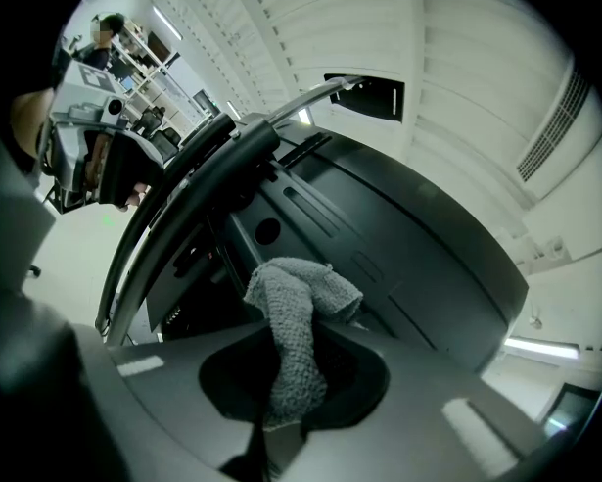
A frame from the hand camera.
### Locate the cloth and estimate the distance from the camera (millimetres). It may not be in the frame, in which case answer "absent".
(296, 317), 82 millimeters

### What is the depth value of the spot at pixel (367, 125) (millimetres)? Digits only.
1420

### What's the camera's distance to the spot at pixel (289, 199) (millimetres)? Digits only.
155

